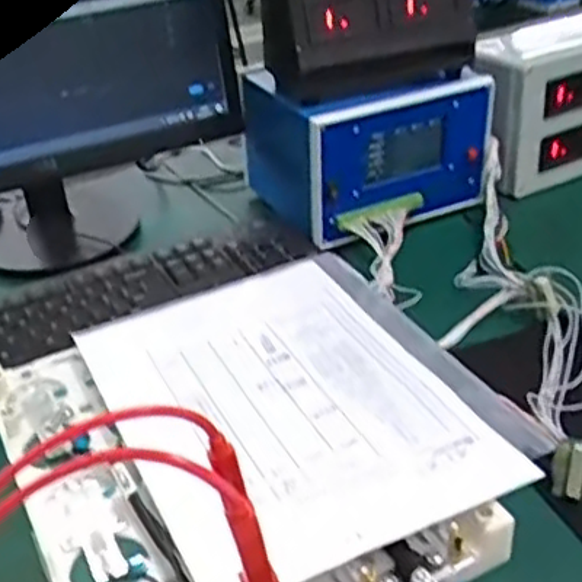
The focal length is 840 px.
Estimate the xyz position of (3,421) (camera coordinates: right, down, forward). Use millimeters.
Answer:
(-141, 64, 411)

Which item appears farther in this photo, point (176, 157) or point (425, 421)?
point (176, 157)

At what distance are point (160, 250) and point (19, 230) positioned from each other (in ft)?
0.633

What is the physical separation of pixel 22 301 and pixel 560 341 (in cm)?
46.2

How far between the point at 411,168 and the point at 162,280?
26.0cm

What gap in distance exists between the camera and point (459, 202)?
0.840 m

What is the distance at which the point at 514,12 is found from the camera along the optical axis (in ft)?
8.981

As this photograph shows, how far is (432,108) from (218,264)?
0.247m

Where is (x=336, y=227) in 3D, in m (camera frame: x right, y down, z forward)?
(0.043, -0.060, 0.795)

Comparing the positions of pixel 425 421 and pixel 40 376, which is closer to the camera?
pixel 425 421

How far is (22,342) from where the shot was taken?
0.698m

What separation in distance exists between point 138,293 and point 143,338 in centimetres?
30.5

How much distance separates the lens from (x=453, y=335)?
0.701m

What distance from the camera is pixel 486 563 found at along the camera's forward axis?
345mm

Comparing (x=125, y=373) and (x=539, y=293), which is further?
(x=539, y=293)

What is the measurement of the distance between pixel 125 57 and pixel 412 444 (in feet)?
1.874

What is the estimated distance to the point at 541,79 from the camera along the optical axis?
0.811 m

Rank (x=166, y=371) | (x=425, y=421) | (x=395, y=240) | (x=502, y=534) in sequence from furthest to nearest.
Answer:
1. (x=395, y=240)
2. (x=166, y=371)
3. (x=425, y=421)
4. (x=502, y=534)

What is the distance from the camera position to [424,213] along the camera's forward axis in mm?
821

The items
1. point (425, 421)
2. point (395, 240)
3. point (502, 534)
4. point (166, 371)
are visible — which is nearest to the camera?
point (502, 534)

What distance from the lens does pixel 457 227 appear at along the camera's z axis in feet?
2.713

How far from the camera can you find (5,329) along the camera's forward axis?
71.3 cm

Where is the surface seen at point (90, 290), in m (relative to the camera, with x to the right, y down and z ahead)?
(-0.180, -0.001, 0.754)
